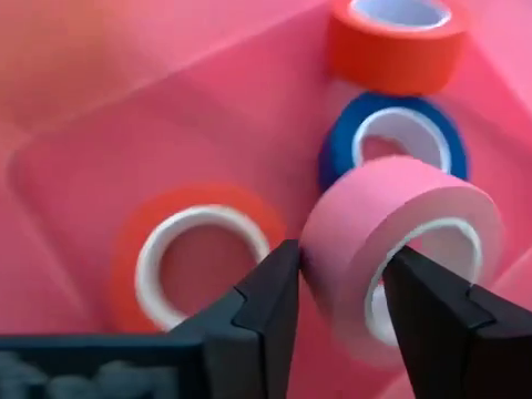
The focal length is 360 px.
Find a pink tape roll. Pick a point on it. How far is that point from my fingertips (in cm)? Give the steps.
Where the fingertips would meet: pixel (349, 259), depth ≈ 10.9 cm
Pink tape roll: pixel (396, 203), depth ≈ 9.5 cm
Forward = object depth - fingertip depth = 9.5 - 10.9 = -1.4 cm
Right of the fingertips ≈ 1.1 cm
Down from the fingertips ≈ -1.7 cm
Distance = √(forward² + right² + down²) = √((-1.4)² + 1.1² + (-1.7)²) = 2.5 cm
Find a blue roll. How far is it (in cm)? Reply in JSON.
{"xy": [402, 120], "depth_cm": 15.5}
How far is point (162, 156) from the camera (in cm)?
15.4
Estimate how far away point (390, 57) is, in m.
0.14
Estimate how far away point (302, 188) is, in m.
0.16
